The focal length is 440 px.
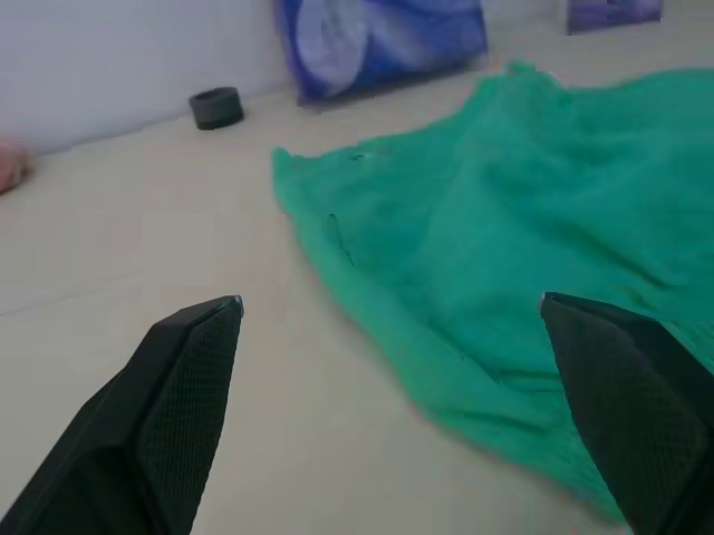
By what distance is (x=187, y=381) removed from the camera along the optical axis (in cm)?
7.3

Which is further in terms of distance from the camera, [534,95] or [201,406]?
[534,95]

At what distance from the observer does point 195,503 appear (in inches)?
2.94

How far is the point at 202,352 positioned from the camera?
3.13 inches

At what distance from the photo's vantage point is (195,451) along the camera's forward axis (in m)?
0.07

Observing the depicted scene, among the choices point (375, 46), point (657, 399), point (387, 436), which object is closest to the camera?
point (657, 399)

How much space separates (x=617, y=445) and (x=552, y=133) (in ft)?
0.87

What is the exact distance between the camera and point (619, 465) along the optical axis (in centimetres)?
7.4

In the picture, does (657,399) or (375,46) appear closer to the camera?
(657,399)

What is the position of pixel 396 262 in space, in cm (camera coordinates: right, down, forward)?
(2.1, -0.4, 23.4)

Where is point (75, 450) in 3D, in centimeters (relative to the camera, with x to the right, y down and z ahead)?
(-3.7, 2.4, 5.8)

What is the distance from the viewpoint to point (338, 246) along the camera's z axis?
239 mm

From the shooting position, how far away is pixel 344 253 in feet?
0.77

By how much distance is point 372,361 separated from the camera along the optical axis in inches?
7.71

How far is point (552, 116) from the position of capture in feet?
1.03

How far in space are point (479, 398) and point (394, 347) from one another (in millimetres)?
41

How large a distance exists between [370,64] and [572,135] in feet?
1.01

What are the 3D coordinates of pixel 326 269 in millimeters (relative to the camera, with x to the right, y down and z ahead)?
(-16, 0, 230)

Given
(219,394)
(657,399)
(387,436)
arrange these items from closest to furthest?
1. (657,399)
2. (219,394)
3. (387,436)

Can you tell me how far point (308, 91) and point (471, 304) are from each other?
1.368 ft
